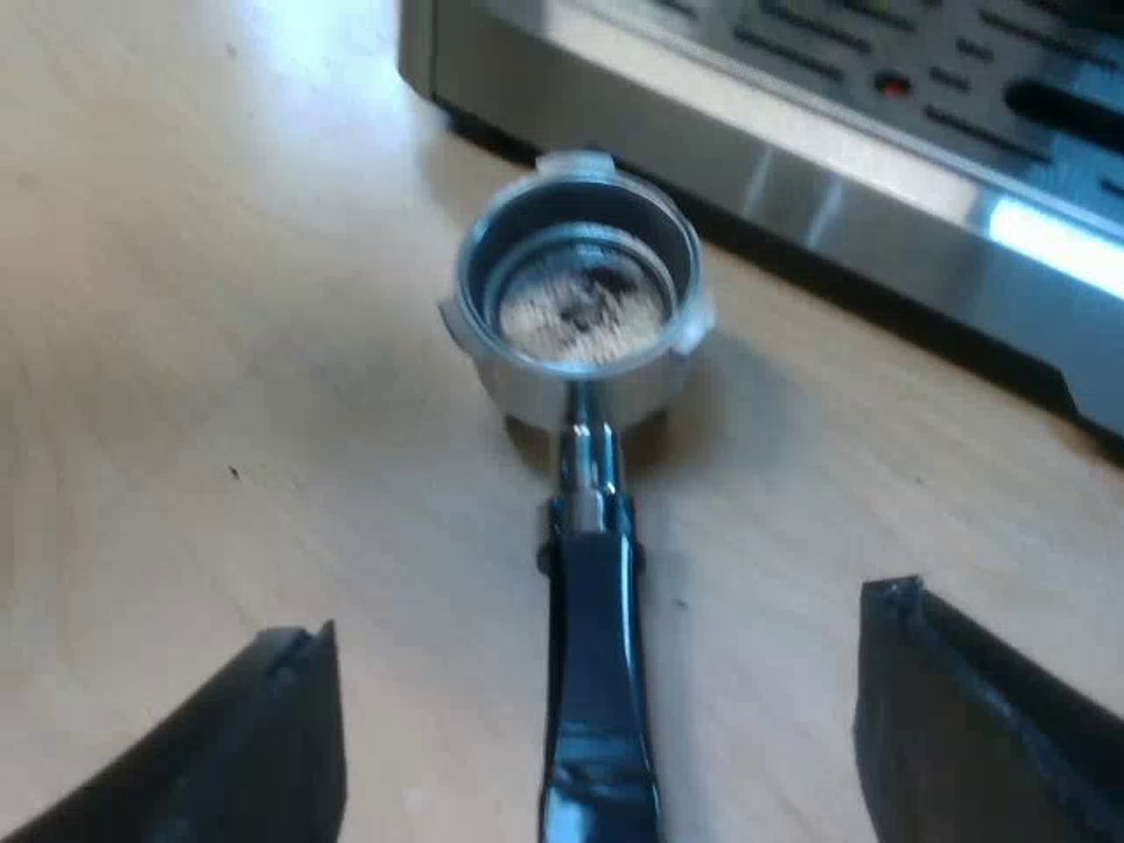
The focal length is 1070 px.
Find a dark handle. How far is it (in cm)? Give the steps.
Pixel: (599, 782)
Endpoints: (550, 687), (643, 687)
Span in the image = 643 - 550 = 93 px
True span: about 2.0 cm
Depth = focal length * true span / span in the image = 1070 * 2.0 / 93 = 23.0 cm
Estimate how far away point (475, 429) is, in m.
0.307
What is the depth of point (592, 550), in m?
0.244
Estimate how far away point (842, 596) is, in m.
0.274
